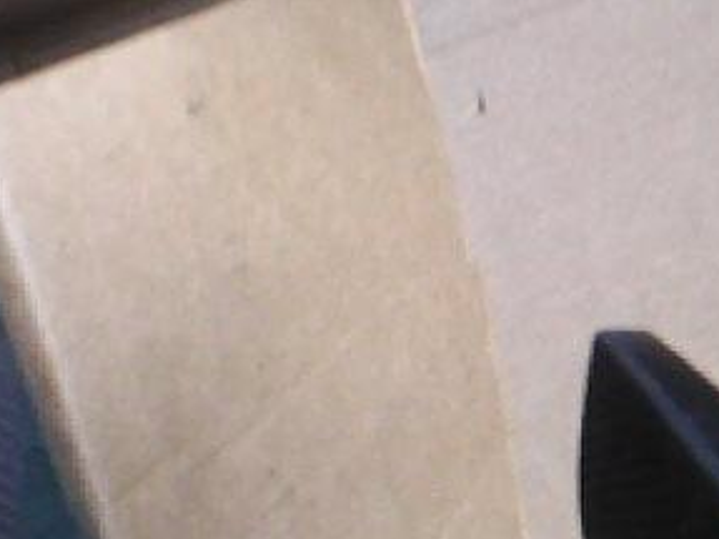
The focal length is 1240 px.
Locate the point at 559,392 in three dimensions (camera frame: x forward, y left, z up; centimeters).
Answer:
(24.9, -3.9, -2.3)

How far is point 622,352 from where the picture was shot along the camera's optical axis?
11.4cm

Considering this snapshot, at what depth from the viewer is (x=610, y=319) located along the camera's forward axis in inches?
9.77

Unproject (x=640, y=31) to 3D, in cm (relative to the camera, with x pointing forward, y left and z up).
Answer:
(23.4, -5.3, 4.5)

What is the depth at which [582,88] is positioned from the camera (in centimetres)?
23.4

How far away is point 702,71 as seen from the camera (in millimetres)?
240

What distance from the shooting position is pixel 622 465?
11.1 centimetres

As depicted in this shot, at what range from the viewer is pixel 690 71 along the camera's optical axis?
0.239 m

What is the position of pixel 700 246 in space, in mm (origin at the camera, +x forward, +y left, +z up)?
(250, -67, 5)

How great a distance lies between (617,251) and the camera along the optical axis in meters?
0.245

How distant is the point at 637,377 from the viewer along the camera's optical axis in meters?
0.108

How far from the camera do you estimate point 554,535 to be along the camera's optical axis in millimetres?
259
